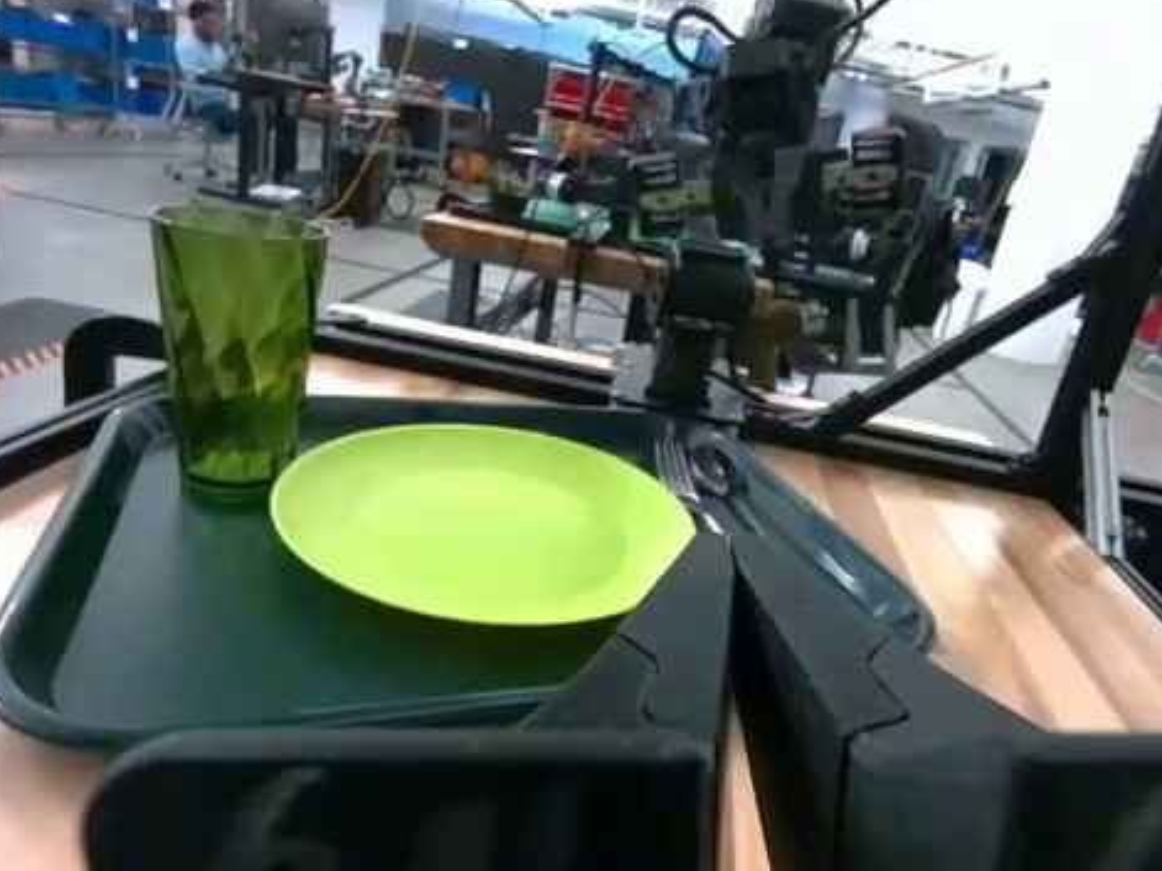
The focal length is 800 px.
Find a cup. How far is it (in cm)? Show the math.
Pixel: (238, 341)
Edges: (239, 203), (239, 502)
Size in pixels = 502 - 203 = 299 px
Real size ~ 17.7 cm
Depth = focal length * real size / size in pixels = 800 * 17.7 / 299 = 47.4 cm
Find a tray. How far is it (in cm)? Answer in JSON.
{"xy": [114, 650], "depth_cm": 33.5}
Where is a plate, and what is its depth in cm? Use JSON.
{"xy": [472, 514], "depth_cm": 50.0}
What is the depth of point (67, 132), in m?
5.147
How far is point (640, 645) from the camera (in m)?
0.072
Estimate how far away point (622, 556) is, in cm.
47.9
